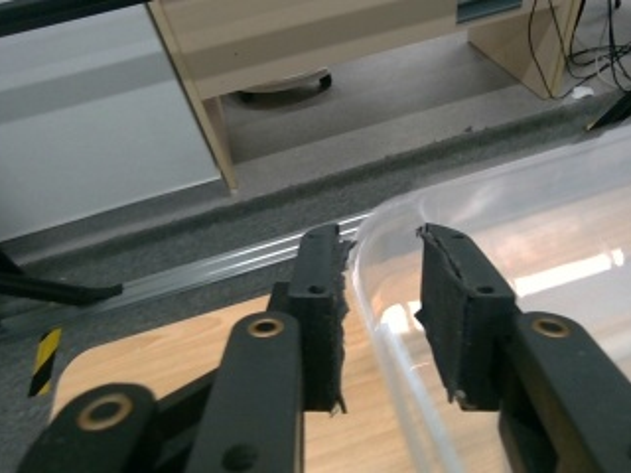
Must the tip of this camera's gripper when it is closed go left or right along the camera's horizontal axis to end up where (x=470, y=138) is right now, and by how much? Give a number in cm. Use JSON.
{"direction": "right", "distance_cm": 50.9}

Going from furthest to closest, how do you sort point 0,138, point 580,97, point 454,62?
point 454,62
point 580,97
point 0,138

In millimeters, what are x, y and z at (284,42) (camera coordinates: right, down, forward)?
(-81, -529, 1167)

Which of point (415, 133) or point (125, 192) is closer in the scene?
point (125, 192)

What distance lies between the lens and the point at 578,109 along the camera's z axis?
4.672ft

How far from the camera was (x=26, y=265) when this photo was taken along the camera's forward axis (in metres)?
1.380

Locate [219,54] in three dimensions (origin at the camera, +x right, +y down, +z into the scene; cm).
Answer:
(-25.2, -48.5, 114.8)

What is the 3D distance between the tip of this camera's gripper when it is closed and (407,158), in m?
1.354

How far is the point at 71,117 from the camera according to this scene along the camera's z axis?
44.94 inches

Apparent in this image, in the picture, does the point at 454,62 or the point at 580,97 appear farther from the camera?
the point at 454,62

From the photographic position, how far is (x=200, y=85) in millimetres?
1191

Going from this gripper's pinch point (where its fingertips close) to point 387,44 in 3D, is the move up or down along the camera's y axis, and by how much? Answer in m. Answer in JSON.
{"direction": "up", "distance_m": 0.567}

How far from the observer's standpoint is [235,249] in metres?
1.272

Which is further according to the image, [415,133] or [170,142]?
[415,133]

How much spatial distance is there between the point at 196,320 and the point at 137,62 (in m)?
0.955

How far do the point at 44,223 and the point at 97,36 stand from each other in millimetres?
613

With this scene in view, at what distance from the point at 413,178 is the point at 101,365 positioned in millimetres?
1142

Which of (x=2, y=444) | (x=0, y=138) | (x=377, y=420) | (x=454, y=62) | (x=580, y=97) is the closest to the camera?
(x=377, y=420)

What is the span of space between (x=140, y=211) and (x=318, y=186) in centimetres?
56.6

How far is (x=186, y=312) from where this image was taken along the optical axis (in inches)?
44.90

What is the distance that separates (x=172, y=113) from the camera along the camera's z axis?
1199mm

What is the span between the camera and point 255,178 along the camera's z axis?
1466 mm

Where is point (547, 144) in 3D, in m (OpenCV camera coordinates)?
(0.748, -0.296, 1.335)

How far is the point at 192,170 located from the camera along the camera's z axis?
1.339 metres

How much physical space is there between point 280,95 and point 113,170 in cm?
80.5

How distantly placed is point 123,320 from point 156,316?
89 millimetres

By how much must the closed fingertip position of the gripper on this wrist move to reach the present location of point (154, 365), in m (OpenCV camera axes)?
(-0.139, 0.092, 0.222)
